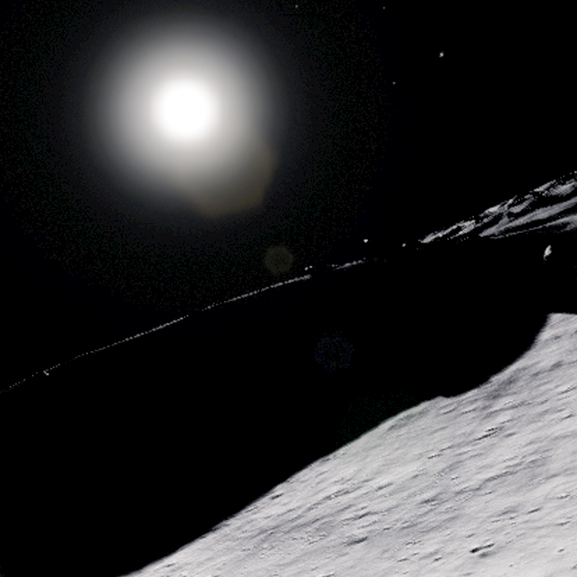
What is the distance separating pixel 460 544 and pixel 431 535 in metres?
1.70

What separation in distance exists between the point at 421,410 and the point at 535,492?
1975cm

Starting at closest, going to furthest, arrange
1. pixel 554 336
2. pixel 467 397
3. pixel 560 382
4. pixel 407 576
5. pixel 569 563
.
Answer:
pixel 569 563
pixel 407 576
pixel 560 382
pixel 467 397
pixel 554 336

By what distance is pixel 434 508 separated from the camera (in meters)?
19.8

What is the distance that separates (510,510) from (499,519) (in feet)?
2.10

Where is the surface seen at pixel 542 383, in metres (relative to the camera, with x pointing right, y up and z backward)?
(18.16, -6.90, -31.00)

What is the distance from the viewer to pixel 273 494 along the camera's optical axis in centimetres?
3402

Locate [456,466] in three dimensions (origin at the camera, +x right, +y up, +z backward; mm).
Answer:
(9054, -9623, -23401)

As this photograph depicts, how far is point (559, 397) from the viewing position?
89.0 feet

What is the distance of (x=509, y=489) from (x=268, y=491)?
21533 mm

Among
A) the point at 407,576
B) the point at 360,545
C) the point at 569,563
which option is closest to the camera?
the point at 569,563

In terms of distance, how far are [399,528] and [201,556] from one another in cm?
1595

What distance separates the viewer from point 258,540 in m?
26.4

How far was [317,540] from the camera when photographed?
869 inches

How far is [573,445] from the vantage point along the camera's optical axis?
20.0m

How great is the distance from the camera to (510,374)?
3616 centimetres

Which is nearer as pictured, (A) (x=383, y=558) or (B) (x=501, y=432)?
(A) (x=383, y=558)

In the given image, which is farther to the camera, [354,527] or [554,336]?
[554,336]

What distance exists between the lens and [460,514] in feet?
59.5

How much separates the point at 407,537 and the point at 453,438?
11.2 meters

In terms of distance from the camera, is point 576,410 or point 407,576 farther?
point 576,410

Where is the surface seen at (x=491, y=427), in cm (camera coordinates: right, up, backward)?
(1259, -868, -2697)

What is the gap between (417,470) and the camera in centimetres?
2521
